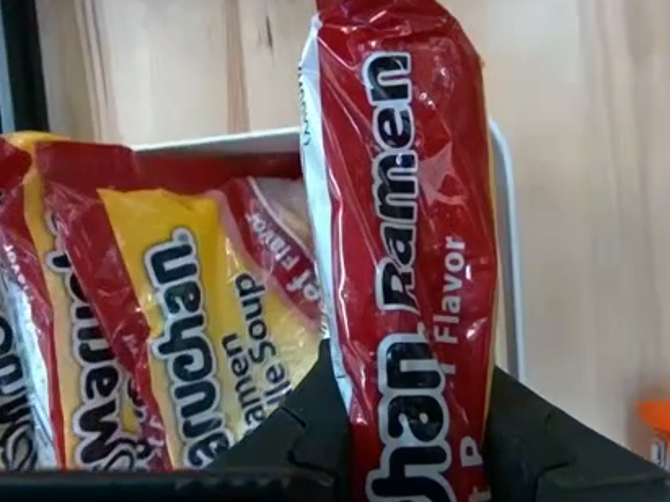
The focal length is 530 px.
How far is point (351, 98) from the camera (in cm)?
6.9
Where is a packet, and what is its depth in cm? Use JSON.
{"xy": [395, 140], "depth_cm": 6.8}
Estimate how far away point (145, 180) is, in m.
0.145
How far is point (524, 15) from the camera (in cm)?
20.2
